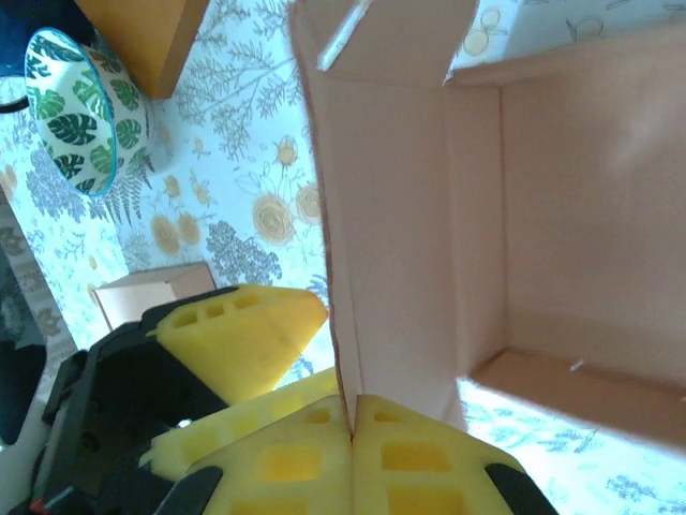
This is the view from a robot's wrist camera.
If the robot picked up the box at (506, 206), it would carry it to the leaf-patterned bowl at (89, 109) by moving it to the left in the frame.
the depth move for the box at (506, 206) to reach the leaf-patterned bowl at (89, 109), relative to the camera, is farther
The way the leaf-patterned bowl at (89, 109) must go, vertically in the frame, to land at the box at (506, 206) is down.
